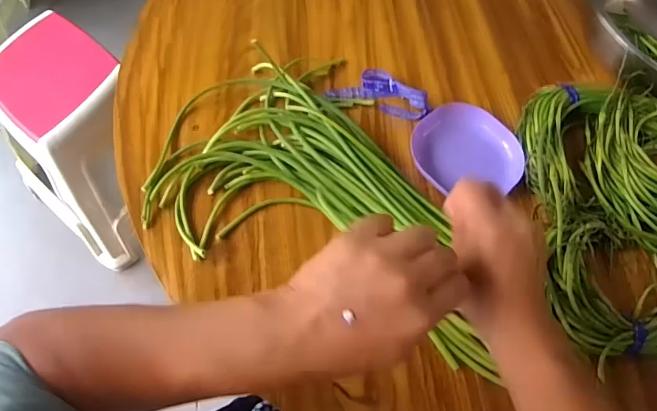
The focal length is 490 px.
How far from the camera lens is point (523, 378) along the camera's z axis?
1.048ft

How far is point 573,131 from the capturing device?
1.985ft

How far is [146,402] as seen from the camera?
280 millimetres

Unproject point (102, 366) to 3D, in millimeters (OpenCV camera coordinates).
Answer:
(-142, 103, 266)

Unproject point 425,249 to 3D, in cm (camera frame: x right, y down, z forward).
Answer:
(6.0, 2.8, 29.7)

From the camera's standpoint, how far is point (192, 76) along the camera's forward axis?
22.94 inches

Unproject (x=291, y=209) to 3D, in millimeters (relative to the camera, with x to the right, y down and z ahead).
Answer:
(-39, 5, 518)

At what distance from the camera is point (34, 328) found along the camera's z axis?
10.48 inches

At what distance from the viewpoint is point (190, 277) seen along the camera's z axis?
1.546 feet

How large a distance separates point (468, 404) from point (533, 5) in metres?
0.656

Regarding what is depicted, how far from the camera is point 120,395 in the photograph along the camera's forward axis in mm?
272

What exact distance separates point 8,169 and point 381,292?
137.8 cm

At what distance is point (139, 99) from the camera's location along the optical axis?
0.559 meters

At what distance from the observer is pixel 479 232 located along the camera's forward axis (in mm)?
333
